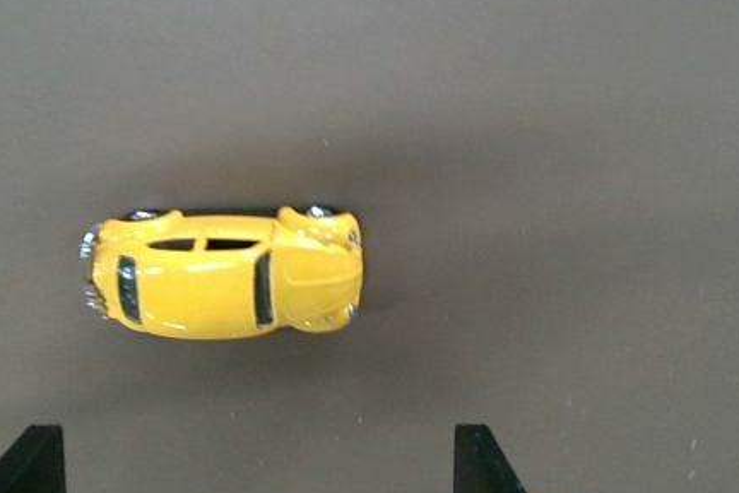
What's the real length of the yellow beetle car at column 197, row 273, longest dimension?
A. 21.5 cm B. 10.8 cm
B
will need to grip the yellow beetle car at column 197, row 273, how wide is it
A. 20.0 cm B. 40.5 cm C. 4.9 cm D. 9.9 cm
C
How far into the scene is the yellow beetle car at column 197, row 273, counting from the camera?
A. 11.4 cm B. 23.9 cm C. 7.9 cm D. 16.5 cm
B
